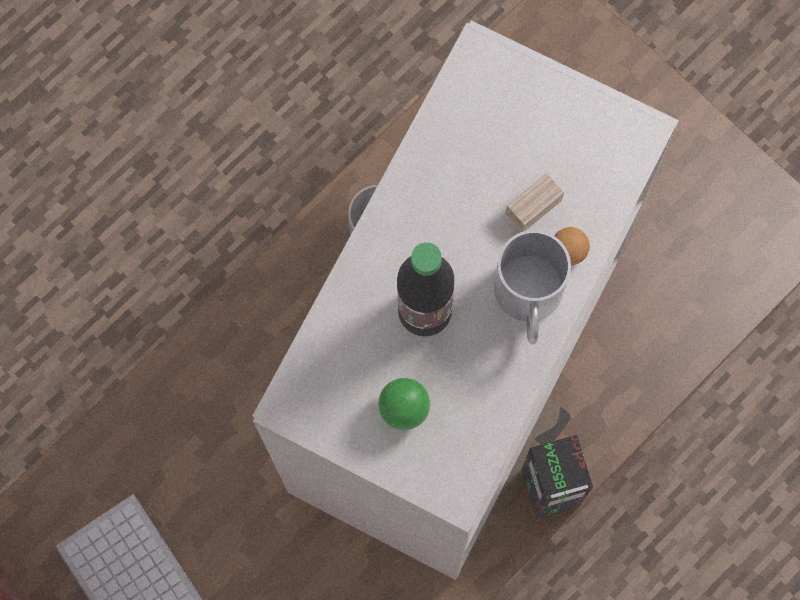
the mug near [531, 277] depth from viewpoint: 7 feet
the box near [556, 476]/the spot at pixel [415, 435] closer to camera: the spot at pixel [415, 435]
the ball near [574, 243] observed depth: 7 feet
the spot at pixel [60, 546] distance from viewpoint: 8 feet
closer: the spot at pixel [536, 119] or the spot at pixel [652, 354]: the spot at pixel [536, 119]
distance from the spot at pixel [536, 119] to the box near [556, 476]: 2 feet
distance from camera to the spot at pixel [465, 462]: 7 feet
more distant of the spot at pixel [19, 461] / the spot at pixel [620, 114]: the spot at pixel [19, 461]
